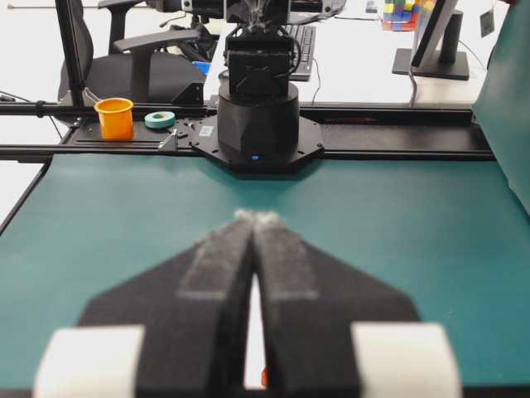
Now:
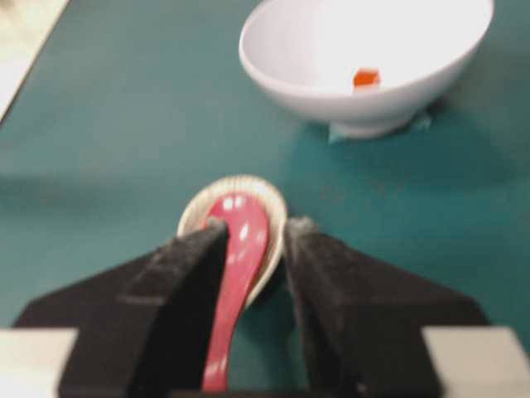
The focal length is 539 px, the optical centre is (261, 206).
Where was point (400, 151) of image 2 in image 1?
out of view
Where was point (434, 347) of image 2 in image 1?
on the gripper
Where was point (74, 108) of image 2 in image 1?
out of view
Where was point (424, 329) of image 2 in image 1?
on the gripper
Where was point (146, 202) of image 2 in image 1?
out of view
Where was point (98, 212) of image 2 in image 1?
out of view
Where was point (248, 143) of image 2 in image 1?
out of view
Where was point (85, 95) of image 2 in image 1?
[11, 314]
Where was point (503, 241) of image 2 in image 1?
out of view
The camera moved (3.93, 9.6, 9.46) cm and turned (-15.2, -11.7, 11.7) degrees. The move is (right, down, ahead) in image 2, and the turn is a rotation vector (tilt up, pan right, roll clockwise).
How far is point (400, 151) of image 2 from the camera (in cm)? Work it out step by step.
In image 1: out of view, so can't triangulate
Depth ≈ 33.8 cm
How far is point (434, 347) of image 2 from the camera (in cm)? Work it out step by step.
In image 1: it moves with the camera, so can't triangulate
Depth ≈ 7.9 cm
